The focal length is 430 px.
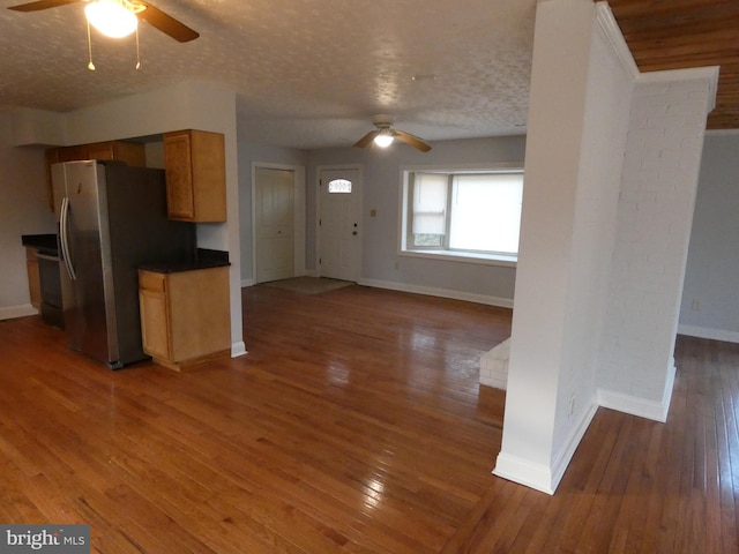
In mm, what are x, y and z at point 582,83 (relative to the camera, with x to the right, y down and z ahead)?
(952, -864, 1934)

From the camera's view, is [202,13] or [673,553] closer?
[673,553]

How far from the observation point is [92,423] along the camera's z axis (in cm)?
280

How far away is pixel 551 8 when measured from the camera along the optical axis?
198cm

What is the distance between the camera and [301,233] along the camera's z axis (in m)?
8.08

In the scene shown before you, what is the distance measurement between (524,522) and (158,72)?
375 cm

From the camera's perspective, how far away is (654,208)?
2.94 metres

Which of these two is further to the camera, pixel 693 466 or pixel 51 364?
pixel 51 364

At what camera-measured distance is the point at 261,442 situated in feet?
8.61

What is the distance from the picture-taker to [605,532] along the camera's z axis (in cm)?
194

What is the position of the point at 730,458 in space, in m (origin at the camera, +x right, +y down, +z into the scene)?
(2.15, 1.08, 2.57)

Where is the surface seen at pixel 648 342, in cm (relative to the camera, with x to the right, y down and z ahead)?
(196, 46, 304)

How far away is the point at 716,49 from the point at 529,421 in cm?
225

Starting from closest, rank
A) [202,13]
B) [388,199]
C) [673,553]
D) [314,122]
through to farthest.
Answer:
1. [673,553]
2. [202,13]
3. [314,122]
4. [388,199]

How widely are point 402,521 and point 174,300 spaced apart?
253 cm

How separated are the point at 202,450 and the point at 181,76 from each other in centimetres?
275

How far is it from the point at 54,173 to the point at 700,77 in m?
4.98

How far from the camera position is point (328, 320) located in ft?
17.5

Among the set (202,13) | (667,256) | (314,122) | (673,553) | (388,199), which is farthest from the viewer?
(388,199)

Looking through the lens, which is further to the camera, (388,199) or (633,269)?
(388,199)

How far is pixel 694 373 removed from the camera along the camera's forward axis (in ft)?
12.8

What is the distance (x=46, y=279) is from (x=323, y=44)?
426 cm

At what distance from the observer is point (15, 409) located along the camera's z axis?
9.72ft
